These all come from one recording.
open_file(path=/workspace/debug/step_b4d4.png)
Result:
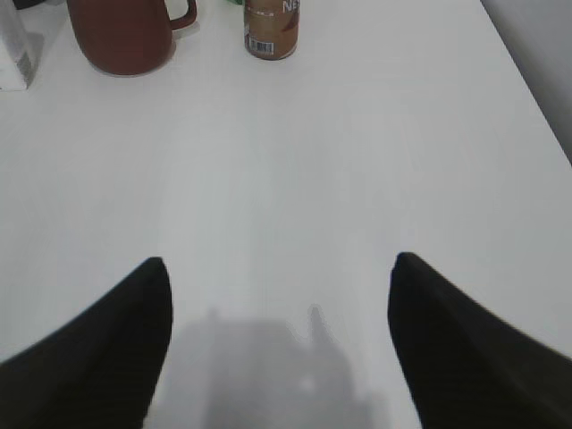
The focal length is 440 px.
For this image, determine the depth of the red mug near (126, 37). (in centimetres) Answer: Approx. 37.2 cm.
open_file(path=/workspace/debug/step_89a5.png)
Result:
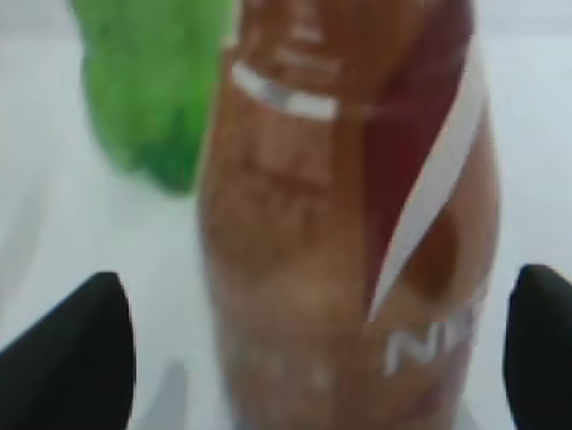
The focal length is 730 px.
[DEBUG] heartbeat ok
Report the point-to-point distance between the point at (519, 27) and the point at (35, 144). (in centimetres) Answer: Approx. 26.9 cm.
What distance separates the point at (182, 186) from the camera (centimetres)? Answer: Approx. 31.1 cm.
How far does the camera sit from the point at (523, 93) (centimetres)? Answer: Approx. 35.7 cm.
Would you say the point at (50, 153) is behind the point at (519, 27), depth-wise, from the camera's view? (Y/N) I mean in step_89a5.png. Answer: N.
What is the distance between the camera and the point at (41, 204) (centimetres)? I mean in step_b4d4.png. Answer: Approx. 31.7 cm.
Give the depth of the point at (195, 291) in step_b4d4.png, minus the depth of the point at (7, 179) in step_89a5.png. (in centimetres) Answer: -4.9 cm.
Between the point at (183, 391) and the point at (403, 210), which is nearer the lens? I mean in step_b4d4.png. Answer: The point at (183, 391).
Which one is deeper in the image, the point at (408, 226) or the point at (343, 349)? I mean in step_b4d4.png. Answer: The point at (408, 226).
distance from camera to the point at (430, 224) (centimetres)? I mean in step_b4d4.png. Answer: Approx. 31.8 cm.
